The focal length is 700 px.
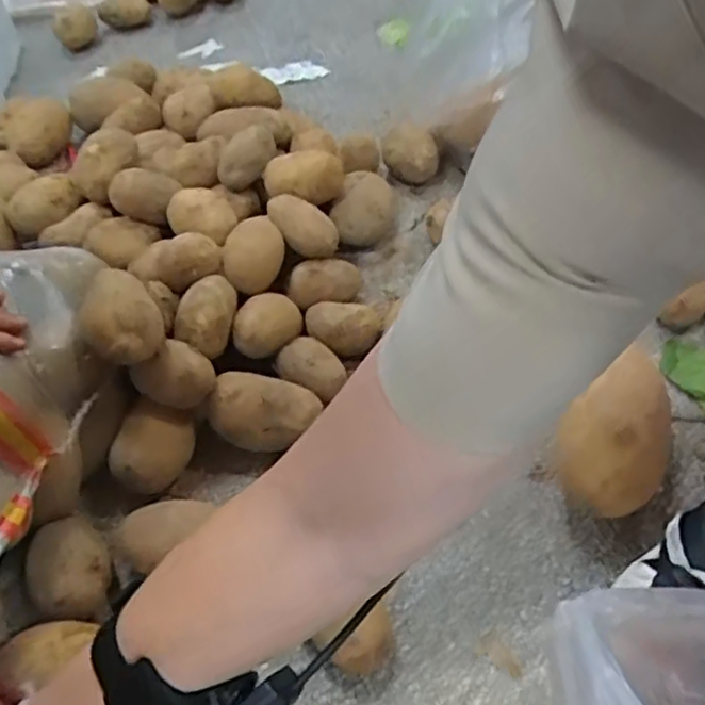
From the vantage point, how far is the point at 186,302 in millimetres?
680

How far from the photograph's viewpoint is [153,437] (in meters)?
0.65

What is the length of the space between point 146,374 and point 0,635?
0.25 m

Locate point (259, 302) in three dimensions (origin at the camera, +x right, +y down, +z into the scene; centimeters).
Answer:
(-9.5, -5.0, 71.0)

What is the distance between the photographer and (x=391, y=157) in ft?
2.96

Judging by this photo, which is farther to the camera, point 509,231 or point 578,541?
point 578,541

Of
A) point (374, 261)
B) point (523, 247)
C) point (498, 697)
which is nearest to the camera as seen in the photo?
point (523, 247)

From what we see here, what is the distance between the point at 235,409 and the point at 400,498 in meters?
0.38

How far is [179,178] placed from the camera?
2.809ft

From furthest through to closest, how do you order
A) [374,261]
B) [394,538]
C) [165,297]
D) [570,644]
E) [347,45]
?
[347,45] > [374,261] > [165,297] > [394,538] > [570,644]

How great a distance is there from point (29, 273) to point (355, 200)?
35.6 centimetres

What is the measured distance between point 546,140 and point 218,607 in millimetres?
242

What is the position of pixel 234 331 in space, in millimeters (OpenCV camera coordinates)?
(-115, -20, 683)

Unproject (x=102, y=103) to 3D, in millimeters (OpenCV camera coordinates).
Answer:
(-361, -360, 1010)

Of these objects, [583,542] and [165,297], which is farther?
[165,297]

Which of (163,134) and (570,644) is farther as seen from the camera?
(163,134)

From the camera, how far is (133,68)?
42.12 inches

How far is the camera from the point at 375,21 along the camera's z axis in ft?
3.94

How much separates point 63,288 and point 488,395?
51.2 centimetres

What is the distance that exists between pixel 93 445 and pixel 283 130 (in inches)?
18.35

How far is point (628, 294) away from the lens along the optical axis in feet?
0.71

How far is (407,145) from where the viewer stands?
89.1 cm

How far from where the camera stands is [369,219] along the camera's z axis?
0.81 metres
